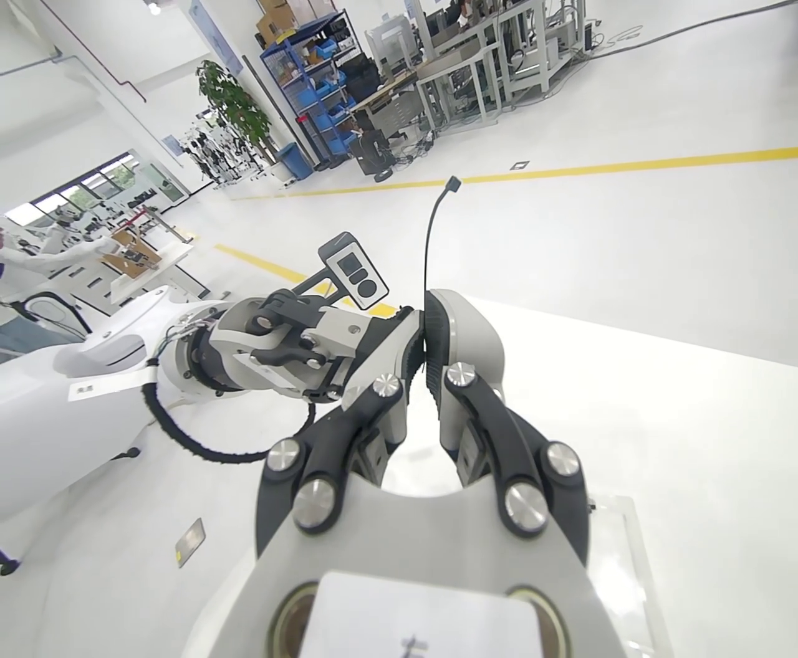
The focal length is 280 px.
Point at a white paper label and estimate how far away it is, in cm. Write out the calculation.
Location: (361, 615)
Endpoints: (311, 614), (535, 614)
Size in the image = 535 - 311 = 224 px
Actual size ≈ 3.6 cm
Depth = focal length * actual size / size in the image = 280 * 3.6 / 224 = 4.5 cm
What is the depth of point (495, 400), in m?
0.08
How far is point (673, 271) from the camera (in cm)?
119.0
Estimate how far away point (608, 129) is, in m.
2.10
